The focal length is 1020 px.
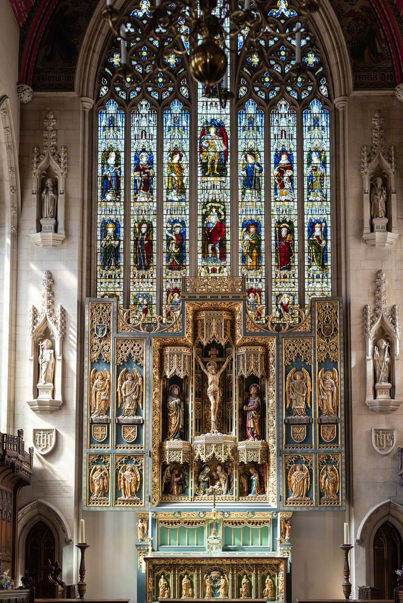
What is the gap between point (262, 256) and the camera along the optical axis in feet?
83.0

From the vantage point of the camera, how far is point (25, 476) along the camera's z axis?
863 inches

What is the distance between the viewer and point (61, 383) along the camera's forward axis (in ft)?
77.3

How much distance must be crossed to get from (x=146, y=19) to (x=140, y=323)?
7921 mm

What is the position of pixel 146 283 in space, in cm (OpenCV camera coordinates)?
(-135, -44, 2522)

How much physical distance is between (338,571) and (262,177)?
384 inches

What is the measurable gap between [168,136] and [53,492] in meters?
9.37

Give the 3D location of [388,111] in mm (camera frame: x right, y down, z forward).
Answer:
(4570, -4646, 24940)

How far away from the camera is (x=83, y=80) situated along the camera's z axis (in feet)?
83.1

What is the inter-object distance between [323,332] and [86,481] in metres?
6.47

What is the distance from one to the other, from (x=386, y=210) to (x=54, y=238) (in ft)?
26.0

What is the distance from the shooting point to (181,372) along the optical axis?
78.0ft

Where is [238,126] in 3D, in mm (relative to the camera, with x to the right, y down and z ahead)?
(956, -4473, 26000)

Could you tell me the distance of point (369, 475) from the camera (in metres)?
23.1

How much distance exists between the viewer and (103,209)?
83.8 ft

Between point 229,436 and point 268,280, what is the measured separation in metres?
4.05

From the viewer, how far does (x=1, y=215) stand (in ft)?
79.4

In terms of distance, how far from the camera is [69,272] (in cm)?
2424
